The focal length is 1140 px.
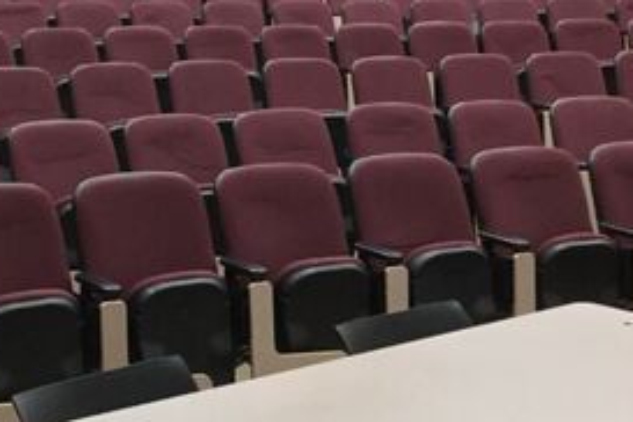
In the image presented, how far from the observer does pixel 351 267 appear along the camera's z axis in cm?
352

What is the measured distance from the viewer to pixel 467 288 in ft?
12.2

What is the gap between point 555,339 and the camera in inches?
92.5

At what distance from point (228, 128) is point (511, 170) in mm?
1274

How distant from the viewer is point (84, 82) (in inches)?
196

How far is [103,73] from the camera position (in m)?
5.02

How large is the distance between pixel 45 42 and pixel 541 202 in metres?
2.81

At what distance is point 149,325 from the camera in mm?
3157

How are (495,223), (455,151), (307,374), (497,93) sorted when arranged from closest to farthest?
1. (307,374)
2. (495,223)
3. (455,151)
4. (497,93)

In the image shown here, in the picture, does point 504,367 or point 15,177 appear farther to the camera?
point 15,177

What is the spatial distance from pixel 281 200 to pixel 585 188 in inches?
57.2

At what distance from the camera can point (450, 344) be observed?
2.29 metres

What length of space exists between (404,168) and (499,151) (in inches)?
16.2

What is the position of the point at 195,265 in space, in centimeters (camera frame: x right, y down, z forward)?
(-37, 17, 348)

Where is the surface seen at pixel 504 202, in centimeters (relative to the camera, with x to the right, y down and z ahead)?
(65, -3, 410)

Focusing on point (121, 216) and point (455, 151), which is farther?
point (455, 151)

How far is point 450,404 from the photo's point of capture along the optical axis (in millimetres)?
1946

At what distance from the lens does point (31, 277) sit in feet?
10.6

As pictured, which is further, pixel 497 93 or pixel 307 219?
pixel 497 93

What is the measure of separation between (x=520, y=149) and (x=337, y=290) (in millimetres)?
1074

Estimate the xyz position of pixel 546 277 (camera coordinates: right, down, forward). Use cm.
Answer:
(74, 21, 386)

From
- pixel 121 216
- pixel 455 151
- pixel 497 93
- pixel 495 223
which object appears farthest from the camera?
pixel 497 93

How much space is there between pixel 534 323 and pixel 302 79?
3.20 m
